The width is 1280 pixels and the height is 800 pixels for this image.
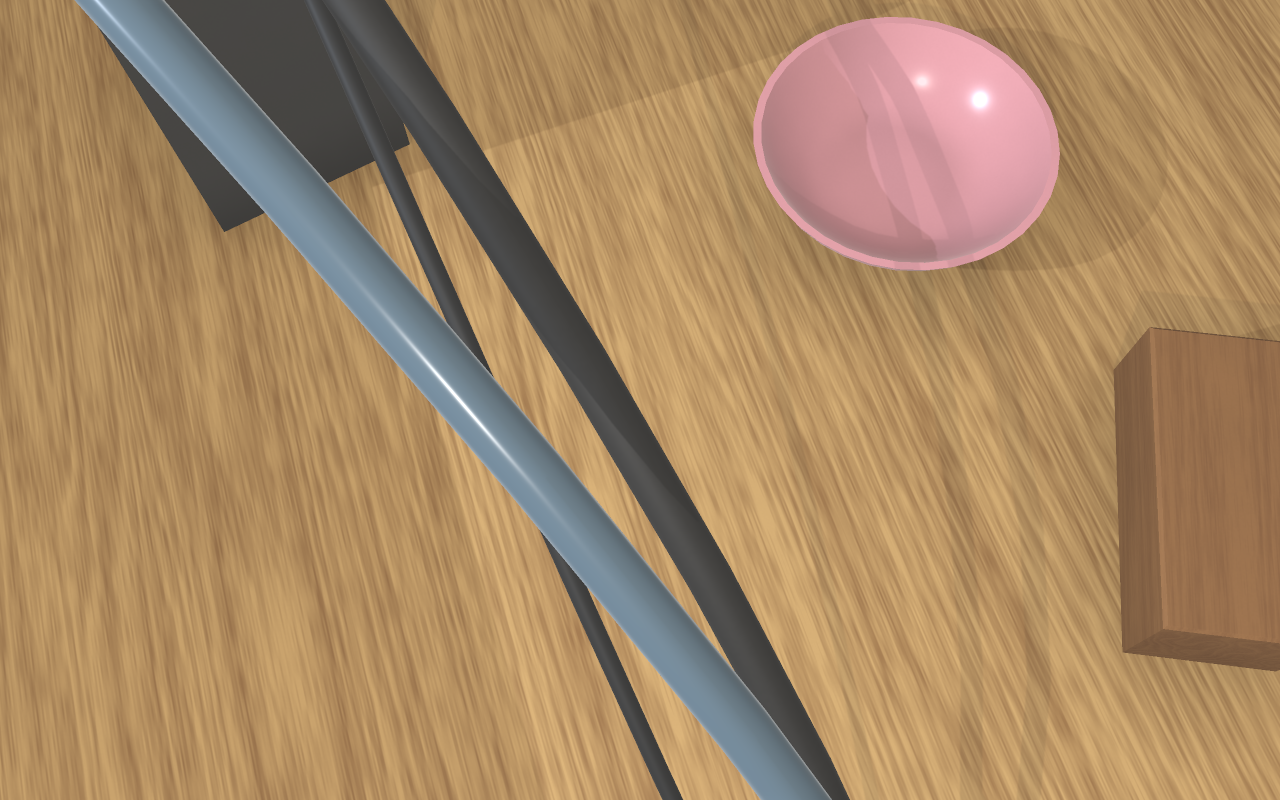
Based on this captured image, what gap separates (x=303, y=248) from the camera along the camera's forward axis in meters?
0.107

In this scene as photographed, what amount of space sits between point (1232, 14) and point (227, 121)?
0.509 metres

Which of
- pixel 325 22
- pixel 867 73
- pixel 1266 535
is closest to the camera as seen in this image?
pixel 325 22

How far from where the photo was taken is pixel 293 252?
0.462 metres

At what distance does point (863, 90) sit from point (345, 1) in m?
0.380

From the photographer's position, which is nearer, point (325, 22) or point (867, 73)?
point (325, 22)

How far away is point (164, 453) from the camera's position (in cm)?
42.9

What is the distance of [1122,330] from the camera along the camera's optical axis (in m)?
0.446

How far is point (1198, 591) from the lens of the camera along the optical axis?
0.369 m

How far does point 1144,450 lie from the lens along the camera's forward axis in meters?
0.398

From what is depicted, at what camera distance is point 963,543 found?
0.414m

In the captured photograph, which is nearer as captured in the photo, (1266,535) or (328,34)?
(328,34)

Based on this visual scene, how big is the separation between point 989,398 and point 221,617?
0.916 feet

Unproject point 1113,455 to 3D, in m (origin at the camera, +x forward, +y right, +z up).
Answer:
(0.426, 0.168, -0.020)

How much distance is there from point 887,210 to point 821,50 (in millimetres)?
67

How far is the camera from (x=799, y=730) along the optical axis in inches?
6.11

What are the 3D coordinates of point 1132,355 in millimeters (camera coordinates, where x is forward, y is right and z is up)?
(420, 172, 16)
